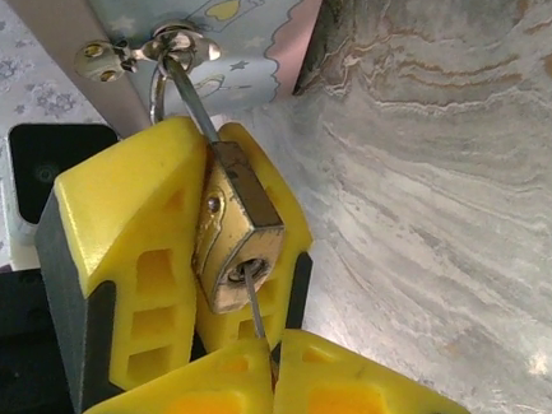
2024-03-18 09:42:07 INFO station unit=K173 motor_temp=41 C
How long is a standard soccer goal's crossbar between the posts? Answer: A standard soccer goal is 7.32 metres wide between the posts.
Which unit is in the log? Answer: The log gives the unit as K173.
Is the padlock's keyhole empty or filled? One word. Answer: Filled
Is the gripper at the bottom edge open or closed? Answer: Closed on something thin
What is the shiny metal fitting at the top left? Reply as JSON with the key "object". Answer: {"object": "metal hasp"}
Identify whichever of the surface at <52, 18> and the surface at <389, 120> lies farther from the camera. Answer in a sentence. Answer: My answer is the surface at <389, 120>.
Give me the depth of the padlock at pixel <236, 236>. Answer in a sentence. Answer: The depth is 0.095 m.
